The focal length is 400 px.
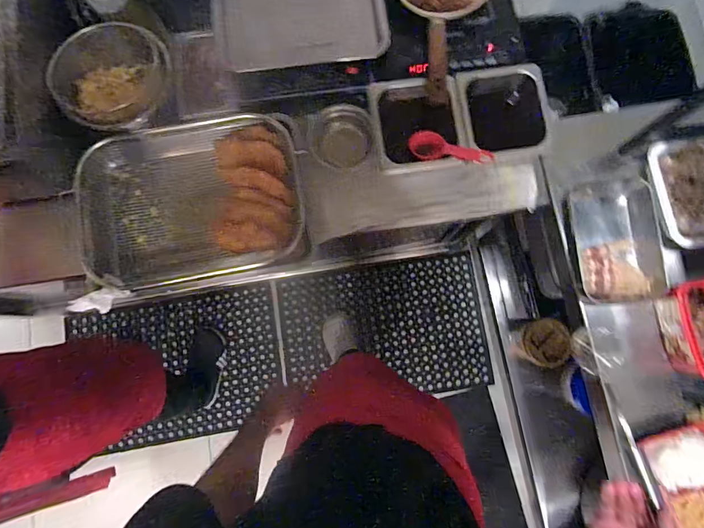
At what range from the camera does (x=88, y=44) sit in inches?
30.61

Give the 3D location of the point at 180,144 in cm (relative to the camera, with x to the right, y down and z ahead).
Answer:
(-32.6, -23.0, 79.5)

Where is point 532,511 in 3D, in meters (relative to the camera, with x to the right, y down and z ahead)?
(0.656, 0.894, 1.450)

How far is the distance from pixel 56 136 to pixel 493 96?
0.772 metres

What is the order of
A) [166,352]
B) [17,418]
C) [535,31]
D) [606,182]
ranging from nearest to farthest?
1. [17,418]
2. [606,182]
3. [166,352]
4. [535,31]

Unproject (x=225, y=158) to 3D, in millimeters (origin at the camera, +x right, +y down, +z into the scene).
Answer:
(-218, -185, 716)

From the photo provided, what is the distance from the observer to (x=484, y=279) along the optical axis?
4.713 ft

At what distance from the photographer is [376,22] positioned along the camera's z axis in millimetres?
748

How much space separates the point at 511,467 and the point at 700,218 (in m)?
1.136

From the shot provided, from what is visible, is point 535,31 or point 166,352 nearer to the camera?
point 166,352

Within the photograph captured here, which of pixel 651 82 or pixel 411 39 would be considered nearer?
pixel 411 39

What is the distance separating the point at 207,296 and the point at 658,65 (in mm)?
1479

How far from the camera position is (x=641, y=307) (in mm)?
719

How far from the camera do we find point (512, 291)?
1.385 m

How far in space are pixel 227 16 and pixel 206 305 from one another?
0.635 meters

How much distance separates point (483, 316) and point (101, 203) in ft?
4.164

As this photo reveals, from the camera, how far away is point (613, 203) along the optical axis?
774 millimetres

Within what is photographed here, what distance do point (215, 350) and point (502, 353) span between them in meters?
0.956

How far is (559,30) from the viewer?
3.627ft

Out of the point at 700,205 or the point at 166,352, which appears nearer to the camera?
the point at 700,205

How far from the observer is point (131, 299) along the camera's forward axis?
73.8 cm

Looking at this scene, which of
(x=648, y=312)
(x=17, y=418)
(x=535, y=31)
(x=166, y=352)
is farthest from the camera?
(x=535, y=31)

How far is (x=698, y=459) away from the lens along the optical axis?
641mm
